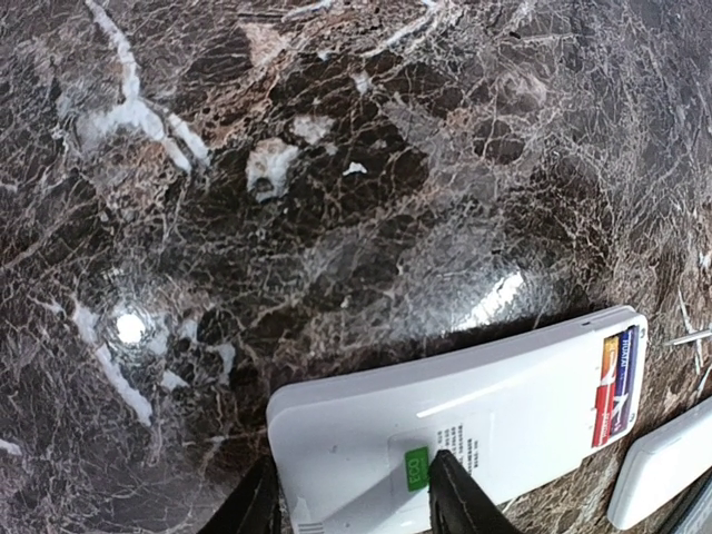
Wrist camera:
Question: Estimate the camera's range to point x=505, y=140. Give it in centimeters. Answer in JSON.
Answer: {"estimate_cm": 10.9}

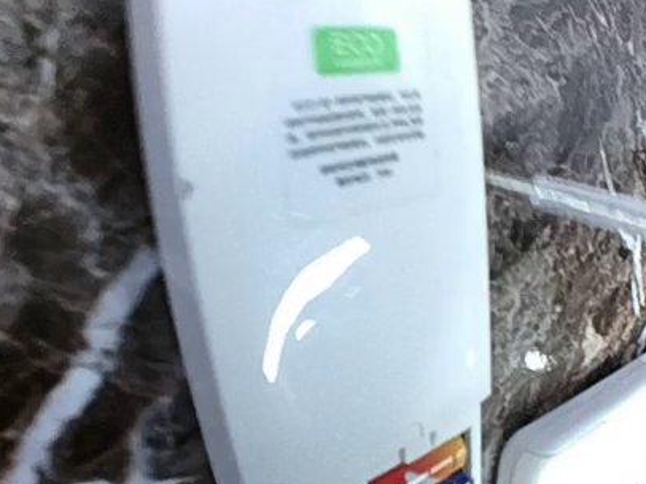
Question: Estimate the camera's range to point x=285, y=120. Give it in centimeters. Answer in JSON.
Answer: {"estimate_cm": 6.9}

